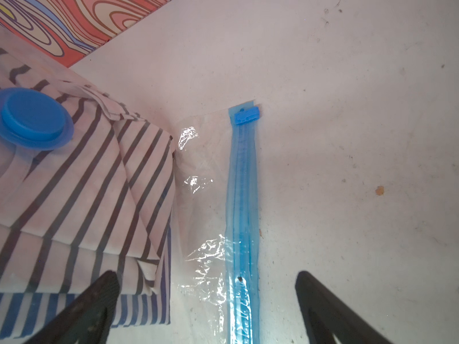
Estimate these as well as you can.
What's the approach distance from the fingertips to the vacuum bag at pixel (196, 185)? Answer in a sentence.

It's 15.6 cm.

I'd like the distance from the camera to the valve cap. Answer in a sentence.

It's 14.6 cm away.

What move in the plane at right angles to the fingers makes the tool tip face the valve cap head-on? Answer in a sentence.

Slide 13.5 cm to the left and 5.7 cm up.

Q: lateral offset of the vacuum bag from the end effector's fingertips. Answer in a sentence.

That's 1.6 cm to the left.

